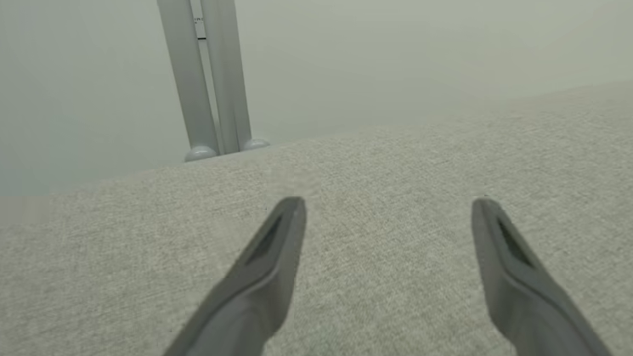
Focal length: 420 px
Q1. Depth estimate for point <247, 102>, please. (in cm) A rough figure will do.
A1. 55 cm

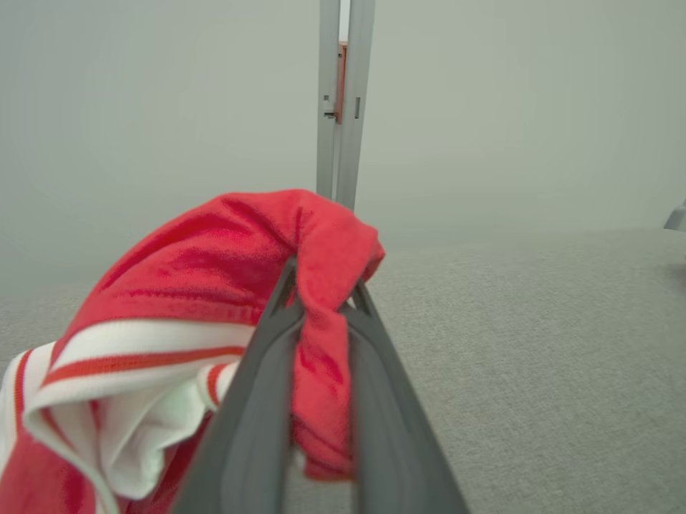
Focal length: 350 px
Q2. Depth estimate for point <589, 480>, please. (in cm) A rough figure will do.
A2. 22 cm

